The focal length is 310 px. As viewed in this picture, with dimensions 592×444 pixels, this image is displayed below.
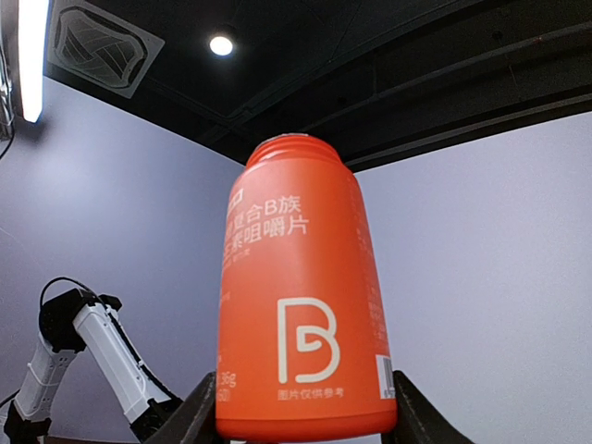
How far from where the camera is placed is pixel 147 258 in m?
0.813

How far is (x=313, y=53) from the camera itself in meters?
2.465

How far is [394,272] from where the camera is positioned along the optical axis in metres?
0.835

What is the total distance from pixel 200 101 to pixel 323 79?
4.257 feet

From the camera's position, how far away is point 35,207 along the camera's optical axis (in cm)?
60.1

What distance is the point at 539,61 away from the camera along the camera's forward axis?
184.6 centimetres

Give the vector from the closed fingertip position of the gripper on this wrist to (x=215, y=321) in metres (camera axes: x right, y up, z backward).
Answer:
(-0.271, -0.269, -0.848)

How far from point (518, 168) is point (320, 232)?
0.794 metres

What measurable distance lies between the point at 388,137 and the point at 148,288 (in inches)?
114.70

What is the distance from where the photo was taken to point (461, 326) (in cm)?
64.4

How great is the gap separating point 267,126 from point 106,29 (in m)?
2.191

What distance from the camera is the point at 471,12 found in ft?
5.752

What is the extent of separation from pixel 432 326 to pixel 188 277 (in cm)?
70.0

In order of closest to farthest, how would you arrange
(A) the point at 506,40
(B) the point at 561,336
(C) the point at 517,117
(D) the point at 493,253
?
(B) the point at 561,336 → (D) the point at 493,253 → (A) the point at 506,40 → (C) the point at 517,117

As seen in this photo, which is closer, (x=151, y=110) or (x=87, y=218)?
(x=87, y=218)

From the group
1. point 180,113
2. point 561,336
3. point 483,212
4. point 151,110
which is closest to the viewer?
point 561,336

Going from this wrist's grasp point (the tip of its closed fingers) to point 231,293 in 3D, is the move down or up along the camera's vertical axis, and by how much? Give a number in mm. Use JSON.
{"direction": "up", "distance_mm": 34}

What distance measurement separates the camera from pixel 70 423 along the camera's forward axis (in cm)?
55.8

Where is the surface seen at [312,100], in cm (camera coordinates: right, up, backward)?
(12.4, 127.5, -319.3)

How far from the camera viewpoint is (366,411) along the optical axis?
0.062 metres

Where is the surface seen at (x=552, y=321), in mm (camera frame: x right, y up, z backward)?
(530, -214, -487)

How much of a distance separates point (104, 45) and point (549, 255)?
293.5cm

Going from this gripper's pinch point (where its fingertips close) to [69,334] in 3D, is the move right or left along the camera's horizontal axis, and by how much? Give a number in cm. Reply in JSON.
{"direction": "left", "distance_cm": 35.3}

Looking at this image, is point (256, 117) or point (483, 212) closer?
point (483, 212)

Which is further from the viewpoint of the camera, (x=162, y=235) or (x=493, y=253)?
(x=162, y=235)

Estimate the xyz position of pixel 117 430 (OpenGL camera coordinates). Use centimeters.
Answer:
(-51.8, -59.5, -64.0)

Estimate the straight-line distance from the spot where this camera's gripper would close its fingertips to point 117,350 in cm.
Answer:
37.0
